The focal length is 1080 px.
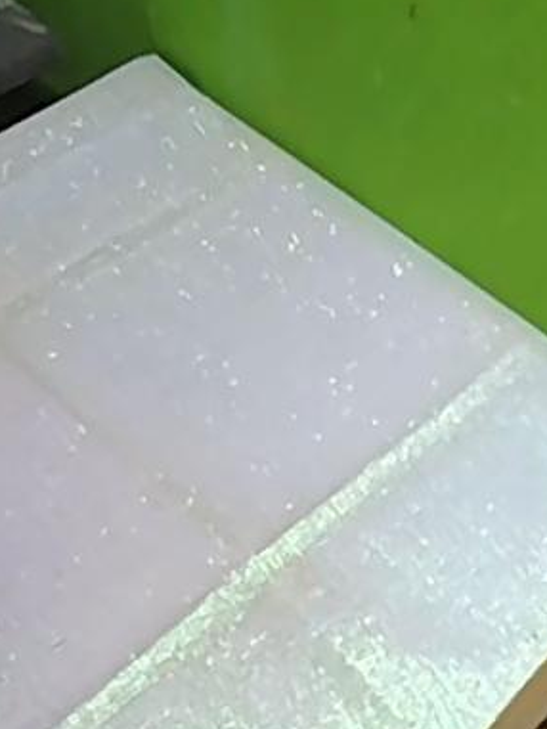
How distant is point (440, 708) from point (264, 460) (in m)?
0.197

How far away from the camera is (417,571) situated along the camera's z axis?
648mm

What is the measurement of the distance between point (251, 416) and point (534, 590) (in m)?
0.214

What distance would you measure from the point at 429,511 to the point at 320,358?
0.142m

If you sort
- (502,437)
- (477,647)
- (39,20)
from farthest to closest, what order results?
(39,20) > (502,437) > (477,647)

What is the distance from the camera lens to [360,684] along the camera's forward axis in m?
0.600

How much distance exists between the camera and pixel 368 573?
0.644m

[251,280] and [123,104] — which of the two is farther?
[123,104]

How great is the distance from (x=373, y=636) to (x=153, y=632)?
128 millimetres

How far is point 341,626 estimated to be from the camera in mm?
622

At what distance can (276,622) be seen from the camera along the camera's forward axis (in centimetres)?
62.4

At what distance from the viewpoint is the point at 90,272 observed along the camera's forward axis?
2.640 feet

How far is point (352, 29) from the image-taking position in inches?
31.07

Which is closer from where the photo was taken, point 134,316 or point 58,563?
point 58,563

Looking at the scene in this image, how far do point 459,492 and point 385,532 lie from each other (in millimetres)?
59

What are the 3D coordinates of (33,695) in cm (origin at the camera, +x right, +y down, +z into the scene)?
(-13.5, 18.7, 58.7)

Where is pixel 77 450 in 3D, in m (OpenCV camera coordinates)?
(-0.130, 0.057, 0.701)

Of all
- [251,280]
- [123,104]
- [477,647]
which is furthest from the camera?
[123,104]

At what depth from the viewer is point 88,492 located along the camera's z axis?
682 mm

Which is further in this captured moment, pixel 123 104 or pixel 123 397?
pixel 123 104

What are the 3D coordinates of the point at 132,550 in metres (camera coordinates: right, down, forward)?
(-0.087, 0.115, 0.655)

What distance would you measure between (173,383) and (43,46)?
1.388ft

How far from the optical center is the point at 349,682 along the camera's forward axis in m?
0.601
